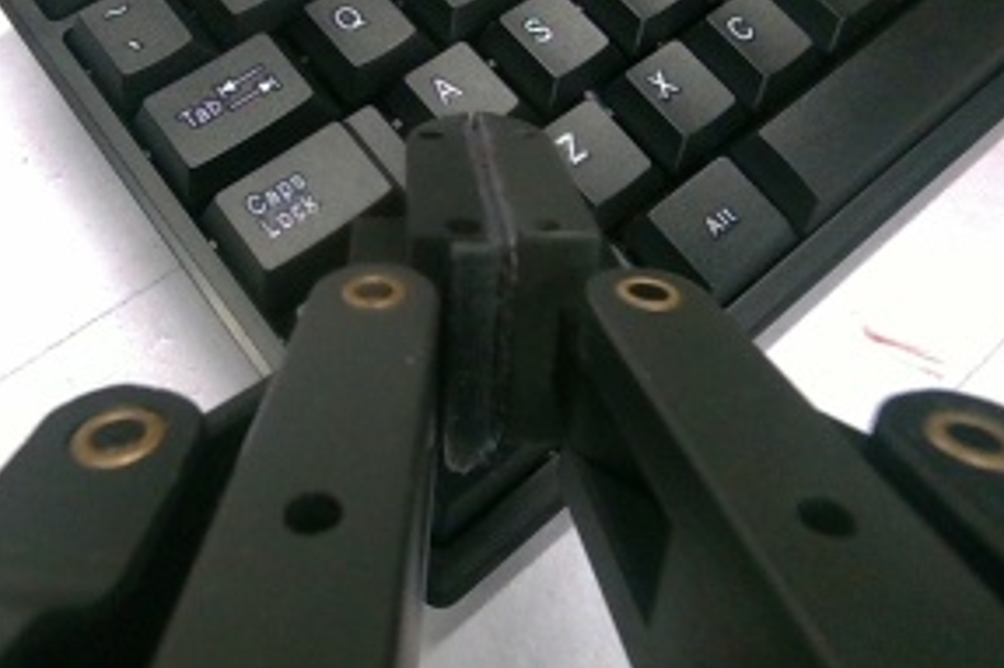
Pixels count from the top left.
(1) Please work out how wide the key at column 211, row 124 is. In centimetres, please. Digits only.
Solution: 1.7
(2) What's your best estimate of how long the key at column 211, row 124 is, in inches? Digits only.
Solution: 1.0
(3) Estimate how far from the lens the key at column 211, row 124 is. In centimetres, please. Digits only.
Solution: 10.9
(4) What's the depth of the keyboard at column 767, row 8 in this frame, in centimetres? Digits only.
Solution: 12.4
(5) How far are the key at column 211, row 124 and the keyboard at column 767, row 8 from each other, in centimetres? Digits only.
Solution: 9.1
